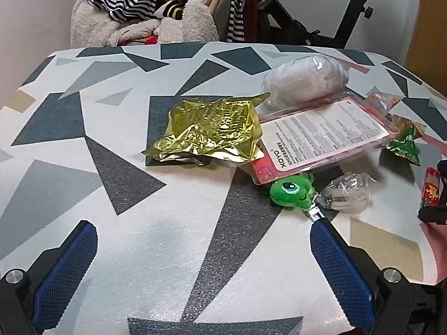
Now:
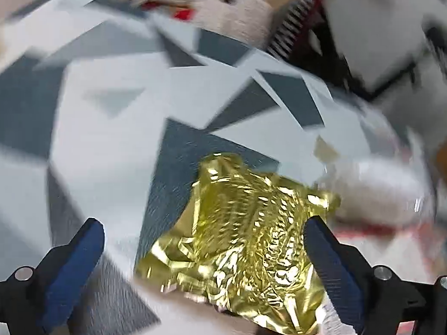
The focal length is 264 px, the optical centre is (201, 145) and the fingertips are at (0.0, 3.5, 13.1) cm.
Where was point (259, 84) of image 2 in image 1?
[212, 61]
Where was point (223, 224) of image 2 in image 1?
[187, 122]
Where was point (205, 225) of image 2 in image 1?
[178, 127]
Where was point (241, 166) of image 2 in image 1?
[201, 101]
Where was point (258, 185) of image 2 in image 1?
[211, 105]
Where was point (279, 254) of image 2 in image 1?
[227, 127]
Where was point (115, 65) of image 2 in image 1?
[110, 82]
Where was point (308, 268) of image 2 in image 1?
[248, 128]
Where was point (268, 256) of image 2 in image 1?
[220, 130]
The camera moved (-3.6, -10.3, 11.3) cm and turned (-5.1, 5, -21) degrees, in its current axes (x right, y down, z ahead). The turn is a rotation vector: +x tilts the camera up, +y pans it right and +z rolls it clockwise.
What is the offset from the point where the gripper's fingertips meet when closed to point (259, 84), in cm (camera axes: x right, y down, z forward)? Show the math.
In image 1: (212, 61)
Lens distortion: small
Without the rotation = (212, 61) rotated by (5.1, -5, 21) degrees = (224, 41)
Disparity in y = 41 - 84 = -43 px
Pixels from centre = 41 - 145 = -104 px
Depth = (focal length * move down - pixels from centre * move ahead) / disparity = (264 * (-10.3) - (-104) * 11.3) / (-43) = (-2719.2 - (-1175.2)) / (-43) = -1544 / (-43) = 35.9 cm
Right of the camera ~ 8.1 cm
Down from the camera ~ -8.5 cm
From the fingertips = (right, down, depth) - fingertips = (8.1, -8.5, 35.9) - (0.0, 3.5, 13.1) = (8.1, -12.0, 22.8) cm
Would closing now pinch that exact spot? no
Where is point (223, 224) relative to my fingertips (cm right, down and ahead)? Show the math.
In image 1: (187, 122)
Lens distortion: small
Without the rotation = (187, 122) rotated by (5.1, -5, 21) degrees = (178, 91)
Disparity in y = 91 - 224 = -133 px
Pixels from centre = 91 - 145 = -54 px
Depth = (focal length * move down - pixels from centre * move ahead) / disparity = (264 * (-10.3) - (-54) * 11.3) / (-133) = (-2719.2 - (-610.2)) / (-133) = -2109 / (-133) = 15.9 cm
Right of the camera = (x - centre x) * depth / focal length = (223 - 201) * 15.9 / 264 = 1.3 cm
Down from the camera = (y - centre y) * depth / focal length = (224 - 145) * 15.9 / 264 = 4.8 cm
From the fingertips = (right, down, depth) - fingertips = (1.3, 4.8, 15.9) - (0.0, 3.5, 13.1) = (1.3, 1.3, 2.8) cm
Would closing now pinch that exact spot? no
